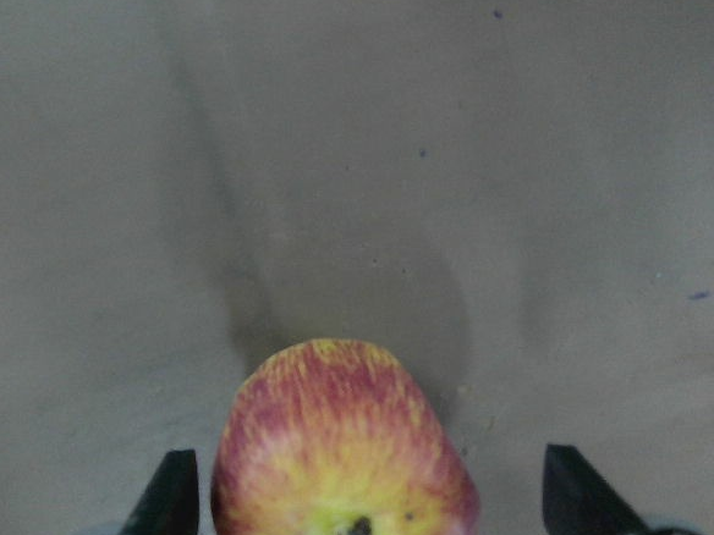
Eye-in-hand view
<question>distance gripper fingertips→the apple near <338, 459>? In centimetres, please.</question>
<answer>5 centimetres</answer>
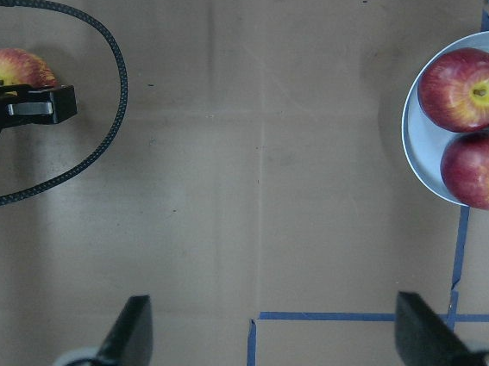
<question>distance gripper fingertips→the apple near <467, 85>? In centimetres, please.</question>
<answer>30 centimetres</answer>
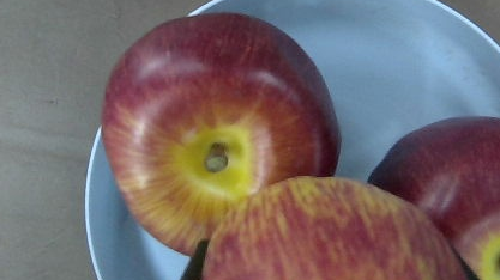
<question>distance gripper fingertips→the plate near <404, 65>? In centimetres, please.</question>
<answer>9 centimetres</answer>
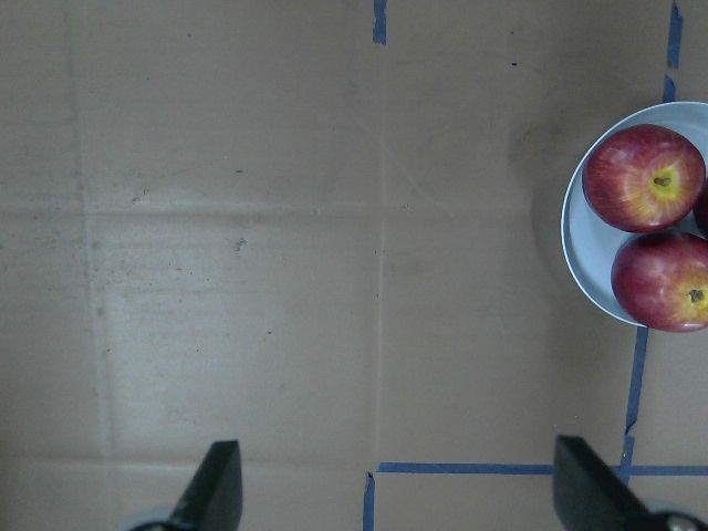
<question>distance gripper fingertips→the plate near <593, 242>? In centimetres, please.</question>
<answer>33 centimetres</answer>
